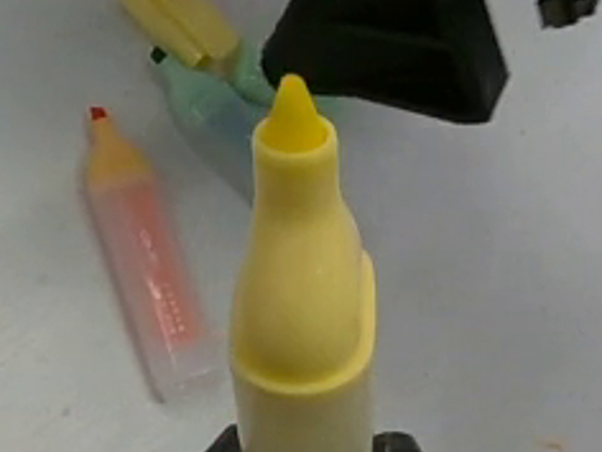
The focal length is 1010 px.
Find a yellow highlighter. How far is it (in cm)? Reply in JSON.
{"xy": [307, 287], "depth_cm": 8.9}
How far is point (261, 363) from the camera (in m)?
0.09
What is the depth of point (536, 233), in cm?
42.4
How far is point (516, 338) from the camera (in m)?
0.41
